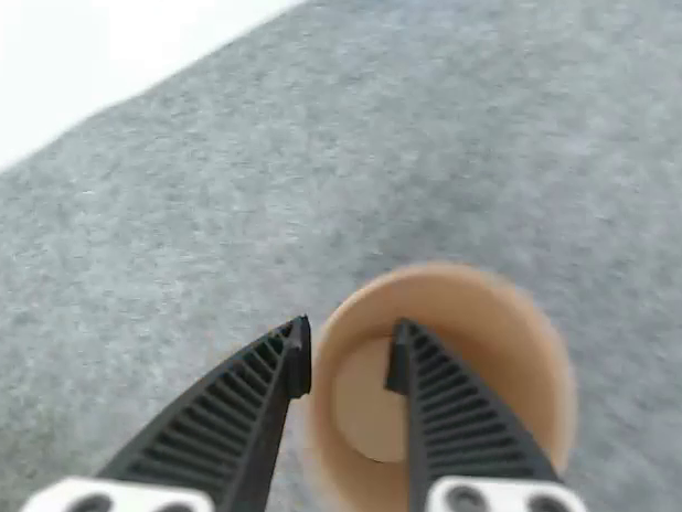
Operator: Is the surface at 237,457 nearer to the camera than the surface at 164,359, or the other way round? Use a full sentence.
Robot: Out of the surface at 164,359 and the surface at 237,457, closest to the camera is the surface at 237,457.
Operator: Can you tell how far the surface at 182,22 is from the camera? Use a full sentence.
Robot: The camera is separated from the surface at 182,22 by 30.3 cm.
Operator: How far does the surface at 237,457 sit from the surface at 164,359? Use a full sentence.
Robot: The Euclidean distance from the surface at 164,359 to the surface at 237,457 measures 18.2 cm.
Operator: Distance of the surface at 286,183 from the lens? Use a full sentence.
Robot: Measured from the camera, the surface at 286,183 is 28.2 cm away.
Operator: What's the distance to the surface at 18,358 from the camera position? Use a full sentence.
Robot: The surface at 18,358 lies at roughly 27.0 cm from the camera.
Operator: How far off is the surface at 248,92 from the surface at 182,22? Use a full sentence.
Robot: The vector from the surface at 182,22 to the surface at 248,92 has a length of 5.6 cm.
